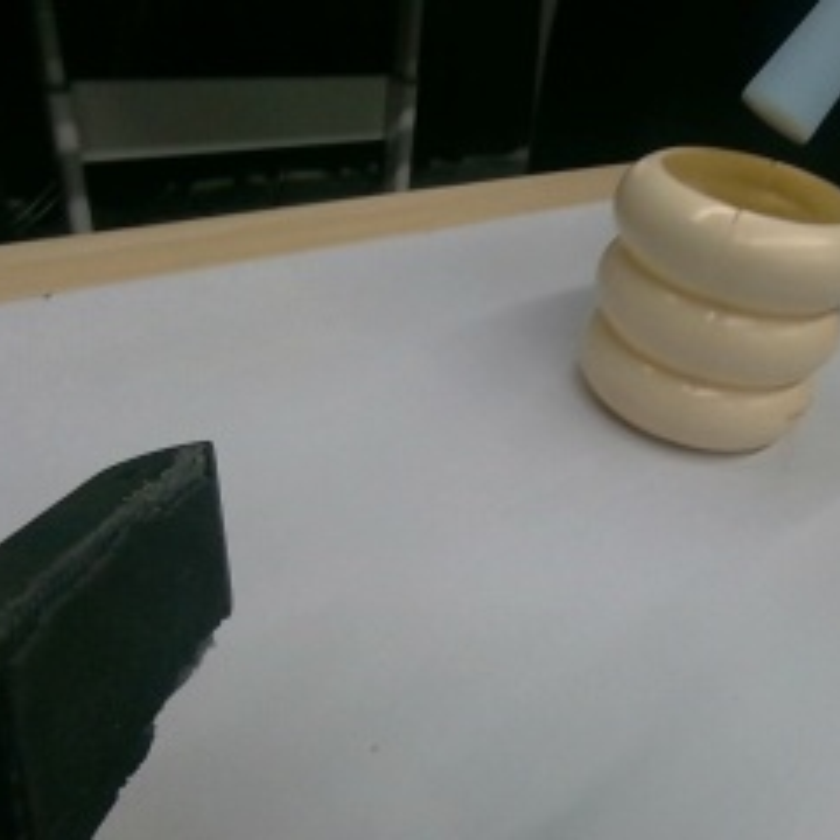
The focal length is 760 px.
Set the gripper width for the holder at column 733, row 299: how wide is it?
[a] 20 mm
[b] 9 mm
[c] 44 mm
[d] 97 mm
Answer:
[d] 97 mm
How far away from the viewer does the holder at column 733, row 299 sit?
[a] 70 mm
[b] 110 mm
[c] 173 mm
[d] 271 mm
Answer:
[d] 271 mm
